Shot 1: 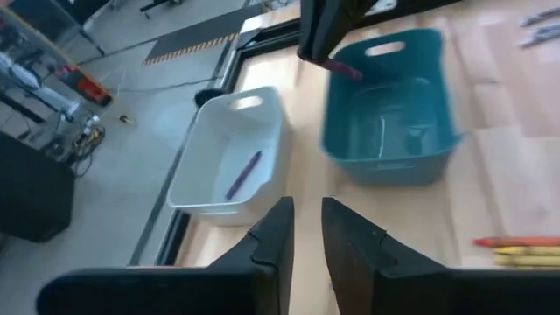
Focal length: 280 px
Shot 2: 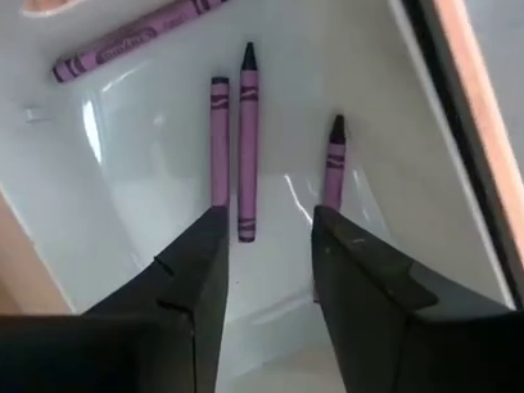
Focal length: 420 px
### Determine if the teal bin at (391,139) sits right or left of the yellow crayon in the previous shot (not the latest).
Left

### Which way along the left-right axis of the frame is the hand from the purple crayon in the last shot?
Right

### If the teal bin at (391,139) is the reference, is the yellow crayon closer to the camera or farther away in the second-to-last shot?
Closer

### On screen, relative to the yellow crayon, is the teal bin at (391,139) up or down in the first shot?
Up

